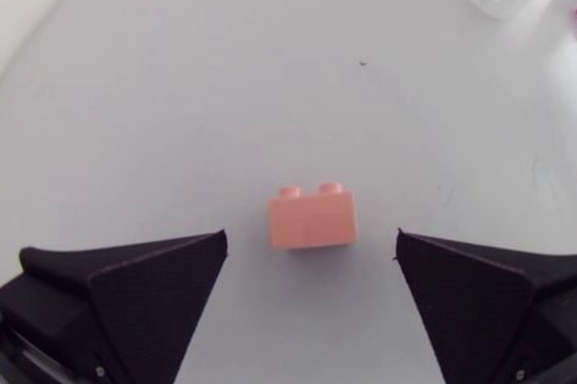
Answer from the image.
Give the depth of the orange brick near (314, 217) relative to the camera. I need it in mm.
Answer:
99 millimetres
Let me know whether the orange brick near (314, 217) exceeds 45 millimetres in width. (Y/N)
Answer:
N
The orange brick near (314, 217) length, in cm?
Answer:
3.1 centimetres
